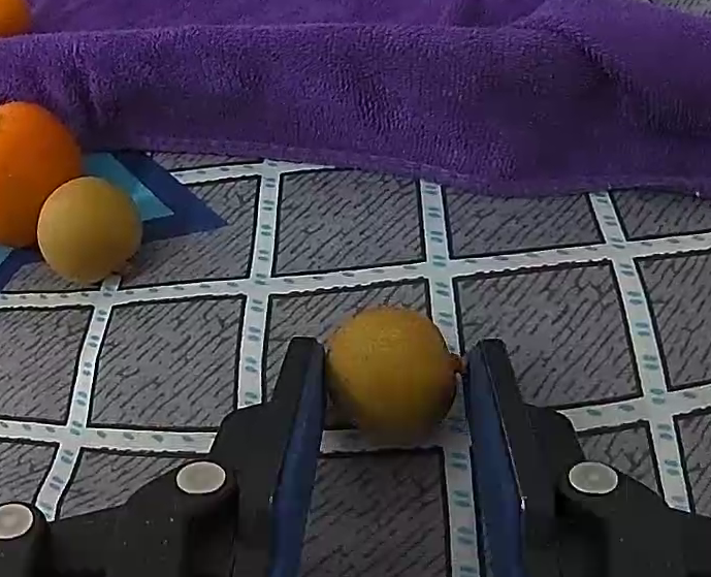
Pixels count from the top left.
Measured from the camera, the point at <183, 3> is 225 millimetres away.
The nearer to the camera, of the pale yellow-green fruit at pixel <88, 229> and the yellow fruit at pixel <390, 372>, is the yellow fruit.
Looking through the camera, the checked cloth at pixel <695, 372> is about 120 millimetres away.
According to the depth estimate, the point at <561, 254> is 142 millimetres from the camera.
